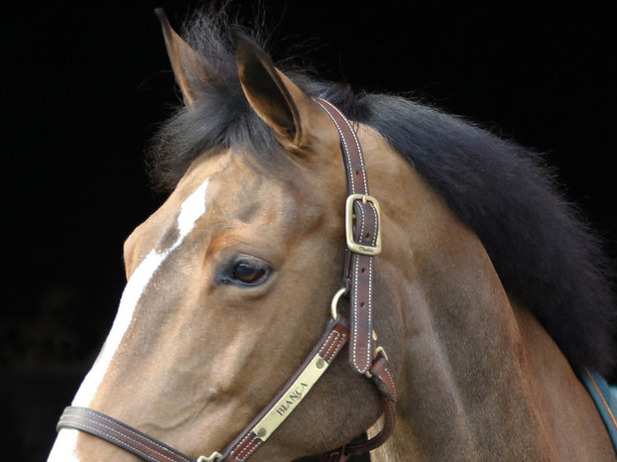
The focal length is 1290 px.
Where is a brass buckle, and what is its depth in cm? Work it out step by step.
Pixel: (350, 226)
Edge pixels: (354, 193), (366, 255)
Size in pixels = sqrt((366 - 354)**2 + (255 - 193)**2) = 63 px
Actual size ~ 6.4 cm
Depth = focal length * actual size / size in pixels = 1290 * 6.4 / 63 = 131.0 cm
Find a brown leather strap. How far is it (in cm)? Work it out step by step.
Pixel: (362, 238)
Edge pixels: (330, 103), (368, 371)
Size in pixels = sqrt((368 - 330)**2 + (371 - 103)**2) = 271 px
Actual size ~ 27.6 cm
Depth = focal length * actual size / size in pixels = 1290 * 27.6 / 271 = 131.4 cm
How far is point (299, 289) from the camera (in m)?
1.31
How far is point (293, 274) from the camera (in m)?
1.31
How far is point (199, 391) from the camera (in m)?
1.27
